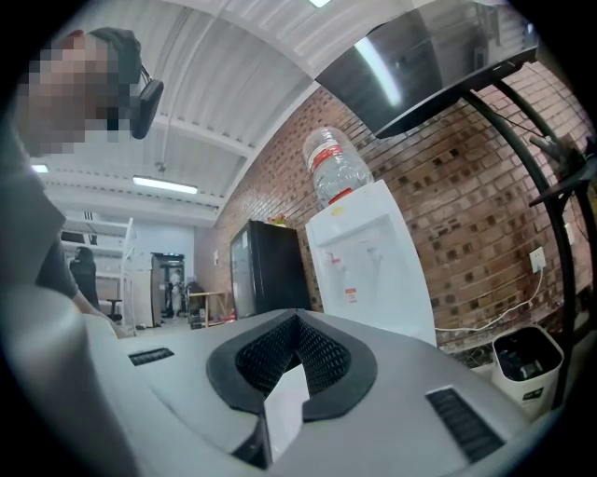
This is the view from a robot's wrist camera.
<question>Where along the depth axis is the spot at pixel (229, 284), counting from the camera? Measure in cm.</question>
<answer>The depth is 210.9 cm.</answer>
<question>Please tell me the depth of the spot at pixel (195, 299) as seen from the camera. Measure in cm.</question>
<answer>The depth is 308.5 cm.</answer>
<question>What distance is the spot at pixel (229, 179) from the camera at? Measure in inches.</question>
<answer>It's roughly 105.8 in from the lens.</answer>
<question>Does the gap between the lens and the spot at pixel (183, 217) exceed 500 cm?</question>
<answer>no</answer>
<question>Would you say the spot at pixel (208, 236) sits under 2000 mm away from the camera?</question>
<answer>no</answer>
